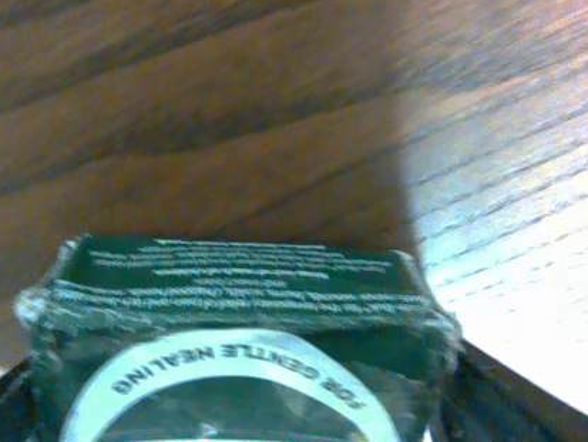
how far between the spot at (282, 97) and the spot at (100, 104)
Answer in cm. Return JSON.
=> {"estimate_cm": 3.1}
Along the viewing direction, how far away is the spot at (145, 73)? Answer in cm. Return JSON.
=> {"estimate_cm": 7.5}
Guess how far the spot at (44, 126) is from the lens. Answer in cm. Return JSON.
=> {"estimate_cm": 7.5}
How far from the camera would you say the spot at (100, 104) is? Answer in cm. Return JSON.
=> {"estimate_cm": 7.5}
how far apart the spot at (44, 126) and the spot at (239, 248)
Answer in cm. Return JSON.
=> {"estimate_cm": 4.1}
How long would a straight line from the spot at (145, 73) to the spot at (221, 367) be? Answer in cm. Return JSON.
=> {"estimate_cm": 4.9}
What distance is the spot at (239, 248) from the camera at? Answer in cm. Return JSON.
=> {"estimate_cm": 8.5}
